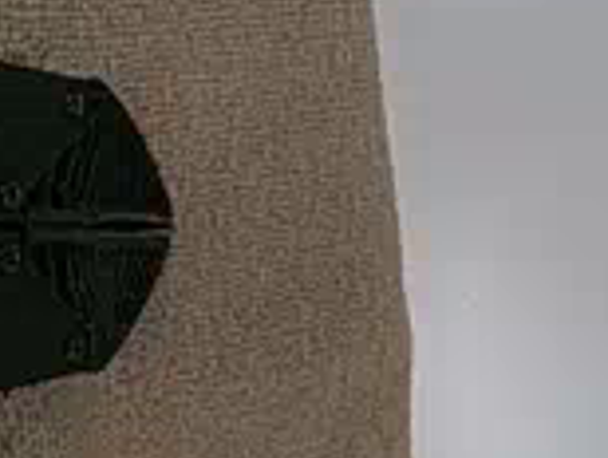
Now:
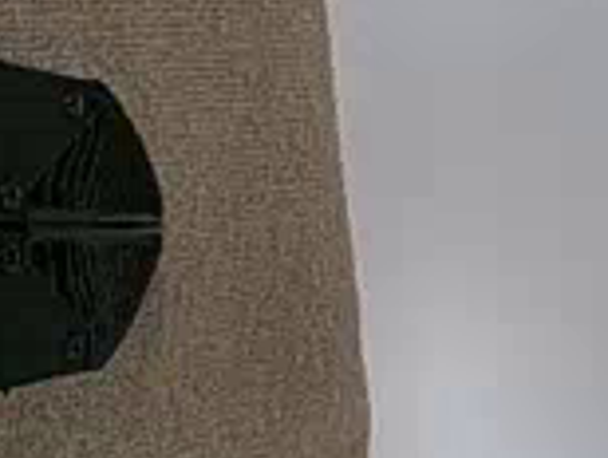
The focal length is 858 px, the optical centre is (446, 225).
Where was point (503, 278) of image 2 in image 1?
[556, 171]
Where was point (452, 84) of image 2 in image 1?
out of view
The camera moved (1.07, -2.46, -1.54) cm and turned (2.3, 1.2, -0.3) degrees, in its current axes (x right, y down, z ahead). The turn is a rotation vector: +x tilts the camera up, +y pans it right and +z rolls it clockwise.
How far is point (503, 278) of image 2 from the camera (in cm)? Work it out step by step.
Match in image 1: (556, 171)
Lens distortion: small
Without the rotation = (556, 171) rotated by (-2.3, -1.2, 0.3) degrees = (538, 206)
Shift in y = 206 - 278 = -72 px
Pixels from centre = 206 - 225 = -19 px
Depth = (focal length * move down - pixels from centre * move ahead) / shift = (858 * (-2.46) - (-19) * (-1.54)) / (-72) = (-2110.68 - 29.26) / (-72) = -2139.94 / (-72) = 29.7 cm
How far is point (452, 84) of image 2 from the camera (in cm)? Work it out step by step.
Match in image 1: out of view, so can't triangulate
Depth: about 27.3 cm
